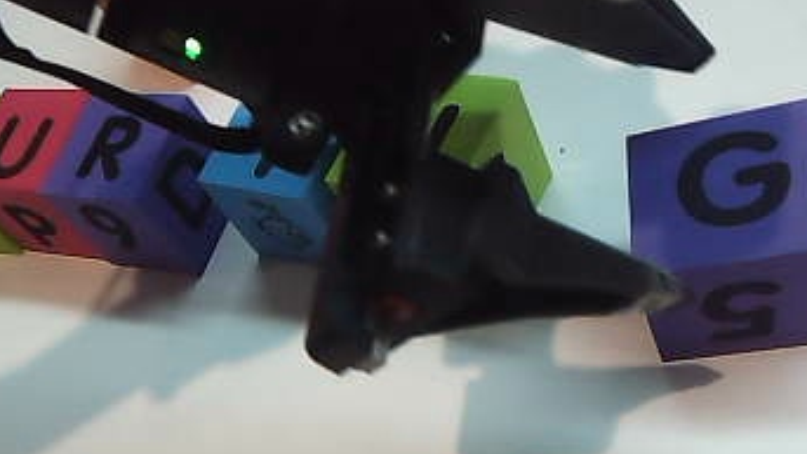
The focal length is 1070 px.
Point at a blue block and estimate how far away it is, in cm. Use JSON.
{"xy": [278, 208], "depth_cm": 37.5}
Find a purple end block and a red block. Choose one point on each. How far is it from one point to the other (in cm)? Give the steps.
Purple end block: at (125, 187), depth ≈ 39.9 cm
Red block: at (22, 139), depth ≈ 43.9 cm
Gap across the image ≈ 5.6 cm
Depth gap = 43.9 - 39.9 = 4.0 cm
Distance = √(gap across the image² + depth gap²) = √(5.6² + 4.0²) = 6.9 cm
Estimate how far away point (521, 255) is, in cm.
24.6
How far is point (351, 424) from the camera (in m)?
0.370
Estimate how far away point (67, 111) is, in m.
0.434
